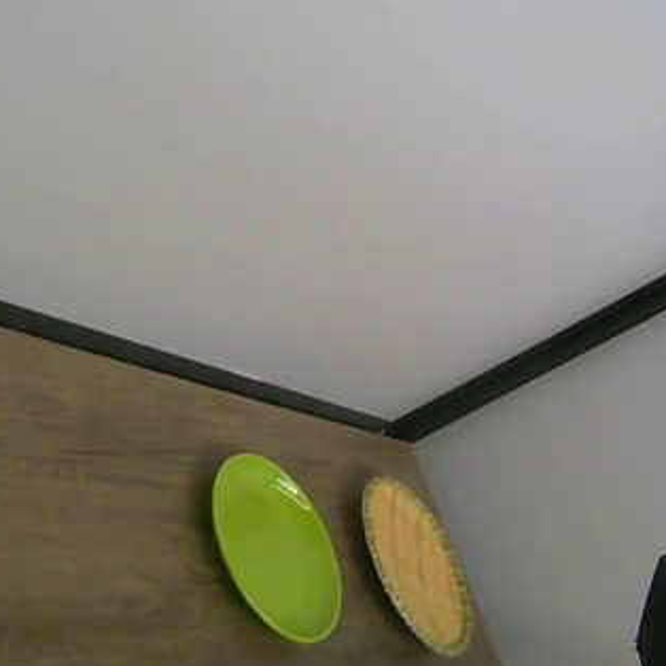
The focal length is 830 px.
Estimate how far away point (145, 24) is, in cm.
43.4
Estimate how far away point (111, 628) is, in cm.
48.4
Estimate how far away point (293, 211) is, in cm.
61.2
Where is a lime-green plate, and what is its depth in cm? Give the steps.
Pixel: (268, 524)
Edge pixels: (231, 459), (322, 639)
Span in the image = √((322 − 231)² + (639 − 459)²) = 202 px
Actual span ≈ 15.0 cm
Depth = focal length × actual span ÷ span in the image = 830 × 15.0 ÷ 202 = 61.6 cm
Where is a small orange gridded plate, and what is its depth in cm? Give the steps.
Pixel: (408, 546)
Edge pixels: (378, 477), (455, 654)
Span in the image = √((455 − 378)² + (654 − 477)²) = 193 px
Actual span ≈ 17.7 cm
Depth = focal length × actual span ÷ span in the image = 830 × 17.7 ÷ 193 = 76.1 cm
